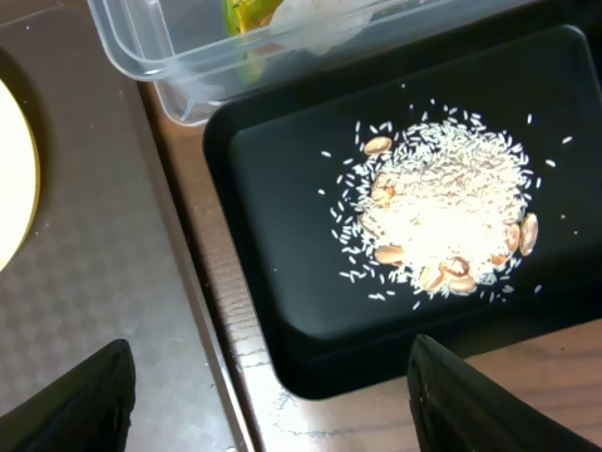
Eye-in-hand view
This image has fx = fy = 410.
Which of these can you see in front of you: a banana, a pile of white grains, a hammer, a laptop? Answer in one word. Grains
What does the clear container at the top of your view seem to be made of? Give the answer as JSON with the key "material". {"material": "plastic"}
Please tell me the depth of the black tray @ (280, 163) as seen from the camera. 277 mm
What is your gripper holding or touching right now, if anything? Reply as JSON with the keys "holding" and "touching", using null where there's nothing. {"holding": null, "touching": null}
